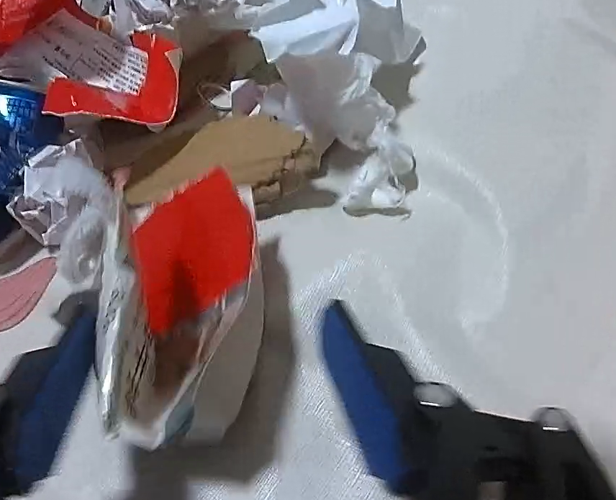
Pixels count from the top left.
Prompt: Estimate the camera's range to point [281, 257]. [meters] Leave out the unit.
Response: 0.159

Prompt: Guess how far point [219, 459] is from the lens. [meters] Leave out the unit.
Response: 0.126

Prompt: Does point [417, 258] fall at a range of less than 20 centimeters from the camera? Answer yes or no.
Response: yes

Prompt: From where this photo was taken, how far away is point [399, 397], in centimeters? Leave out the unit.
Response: 8.5

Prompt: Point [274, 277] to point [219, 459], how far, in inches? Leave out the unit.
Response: 2.6

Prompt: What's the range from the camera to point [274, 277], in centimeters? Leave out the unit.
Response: 15.6

